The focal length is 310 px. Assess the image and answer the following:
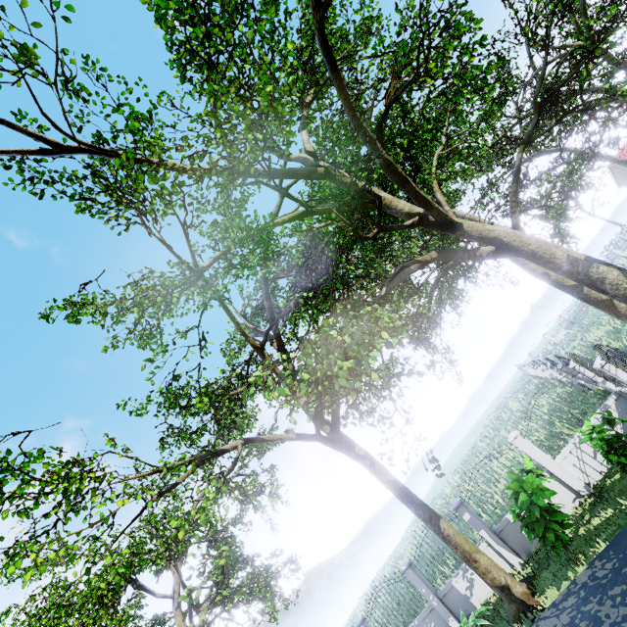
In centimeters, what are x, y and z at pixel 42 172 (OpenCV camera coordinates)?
(-692, -359, 801)

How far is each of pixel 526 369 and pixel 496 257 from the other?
1222 inches

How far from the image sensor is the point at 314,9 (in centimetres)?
565

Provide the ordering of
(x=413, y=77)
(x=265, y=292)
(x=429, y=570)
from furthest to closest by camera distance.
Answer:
(x=429, y=570) → (x=265, y=292) → (x=413, y=77)

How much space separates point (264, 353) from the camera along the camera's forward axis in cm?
1304

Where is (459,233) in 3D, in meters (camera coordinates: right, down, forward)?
(3.74, -2.04, 8.02)

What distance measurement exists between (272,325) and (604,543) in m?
11.8

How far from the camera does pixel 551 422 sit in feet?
51.2

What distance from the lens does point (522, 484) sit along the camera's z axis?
866 centimetres

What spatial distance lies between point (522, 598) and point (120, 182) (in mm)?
16313

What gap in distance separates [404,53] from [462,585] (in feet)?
56.3

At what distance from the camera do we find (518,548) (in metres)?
10.6

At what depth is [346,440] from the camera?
11.9 m

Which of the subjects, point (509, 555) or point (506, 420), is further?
point (506, 420)

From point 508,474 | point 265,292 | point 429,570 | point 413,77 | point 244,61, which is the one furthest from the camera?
point 429,570

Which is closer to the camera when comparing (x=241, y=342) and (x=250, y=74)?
(x=250, y=74)

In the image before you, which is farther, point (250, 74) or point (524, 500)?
point (250, 74)

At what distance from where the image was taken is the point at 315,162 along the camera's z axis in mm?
9789

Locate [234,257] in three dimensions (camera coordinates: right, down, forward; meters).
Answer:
(-2.38, -1.70, 9.47)

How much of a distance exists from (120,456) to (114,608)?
1116 centimetres

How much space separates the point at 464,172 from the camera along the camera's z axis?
3198 centimetres

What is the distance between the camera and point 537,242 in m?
6.88

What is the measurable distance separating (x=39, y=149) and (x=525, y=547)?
60.1ft
